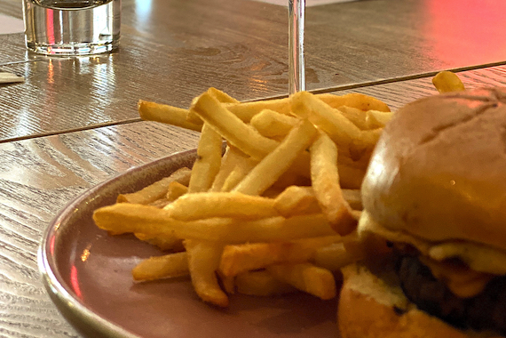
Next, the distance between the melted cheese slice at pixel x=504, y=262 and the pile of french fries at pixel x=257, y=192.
The distance of the melted cheese slice at pixel x=504, y=262 from the pile of french fries at pixel x=257, y=192 is about 0.101 m.
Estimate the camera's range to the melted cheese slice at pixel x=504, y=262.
Along the camera's viewing axis, the melted cheese slice at pixel x=504, y=262 is 0.486 m out.
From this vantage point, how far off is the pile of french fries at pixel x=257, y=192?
In camera coordinates, the pile of french fries at pixel x=257, y=192 has a depth of 0.548 m.
